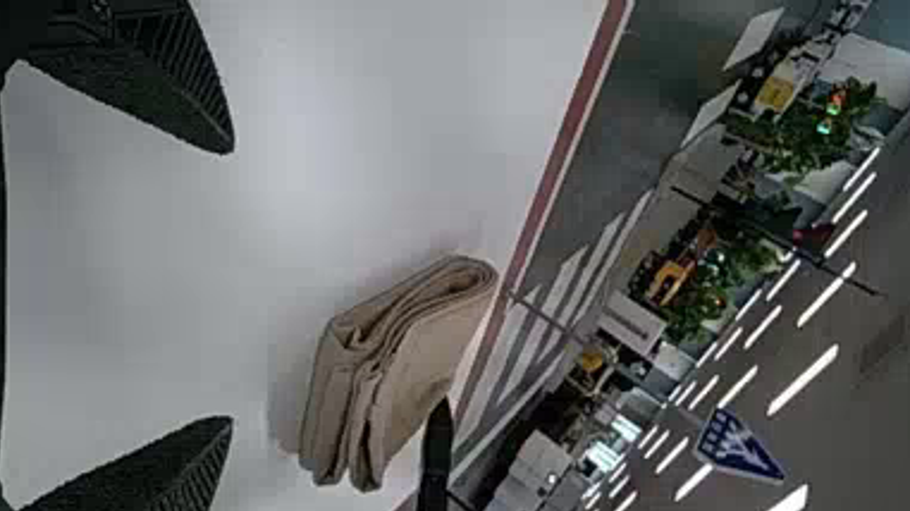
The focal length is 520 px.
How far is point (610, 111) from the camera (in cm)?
326.7
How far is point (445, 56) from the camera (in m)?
0.313
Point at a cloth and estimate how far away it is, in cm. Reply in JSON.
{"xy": [395, 340], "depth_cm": 40.4}
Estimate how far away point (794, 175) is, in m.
7.809
